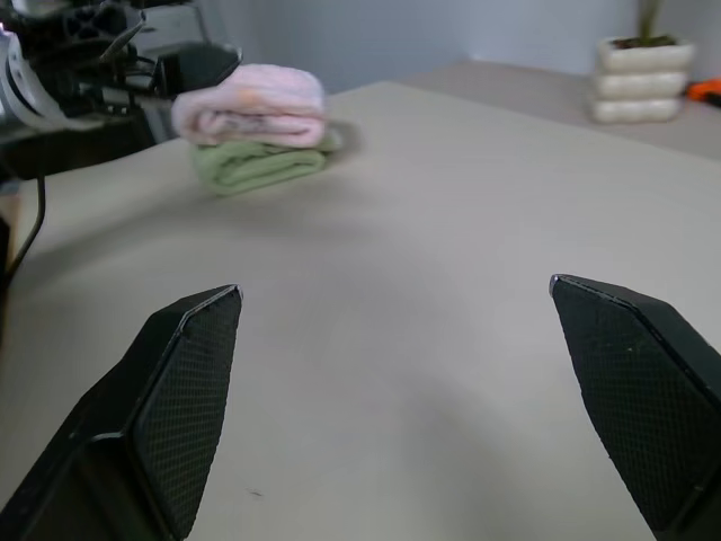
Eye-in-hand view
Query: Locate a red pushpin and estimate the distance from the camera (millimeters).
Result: not in this picture
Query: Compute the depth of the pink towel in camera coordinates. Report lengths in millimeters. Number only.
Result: 450
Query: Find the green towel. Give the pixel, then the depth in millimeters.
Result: (256, 165), 471 mm
